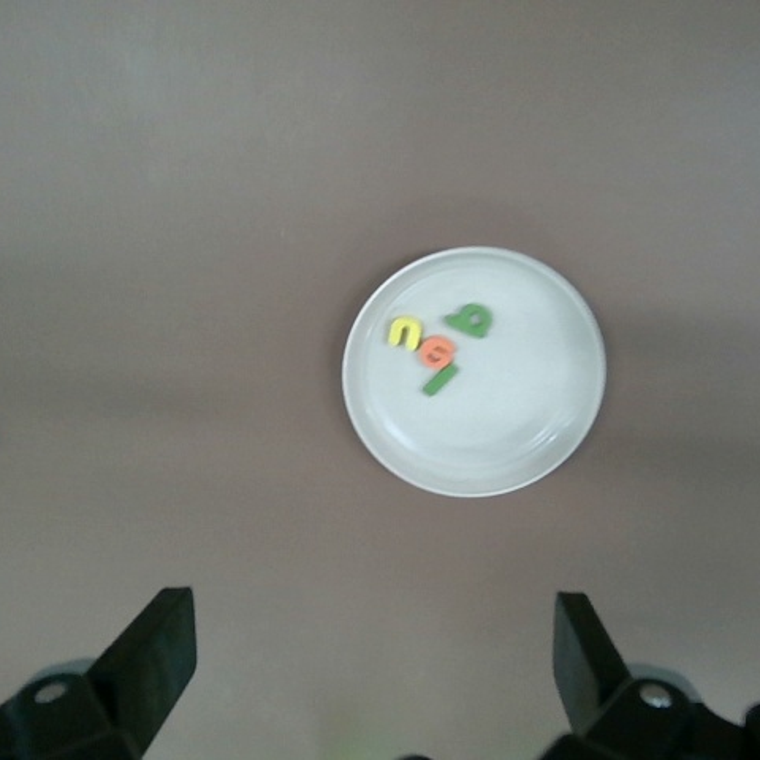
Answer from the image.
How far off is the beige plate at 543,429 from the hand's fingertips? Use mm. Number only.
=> 346
